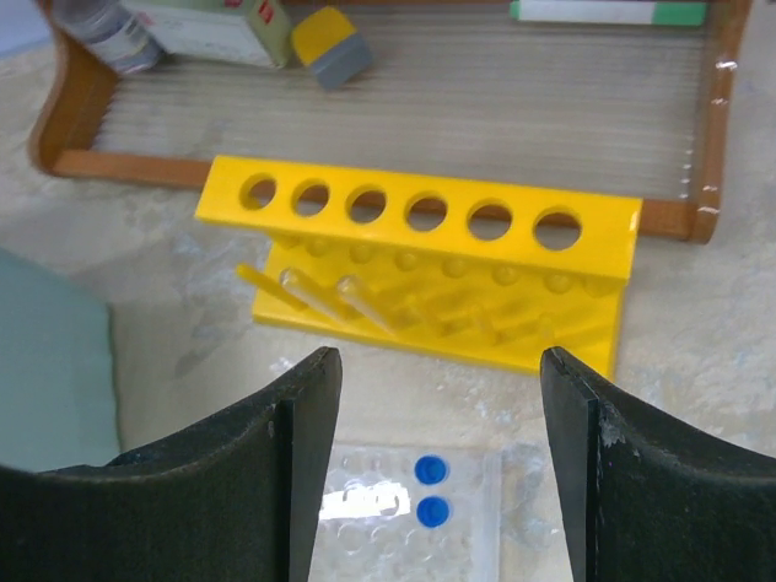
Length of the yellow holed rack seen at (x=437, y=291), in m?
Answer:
Around 0.228 m long.
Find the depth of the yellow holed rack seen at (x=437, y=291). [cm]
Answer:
The camera is 32.6 cm from the yellow holed rack seen at (x=437, y=291).
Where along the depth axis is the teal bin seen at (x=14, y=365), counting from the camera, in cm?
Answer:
About 28.2 cm from the camera.
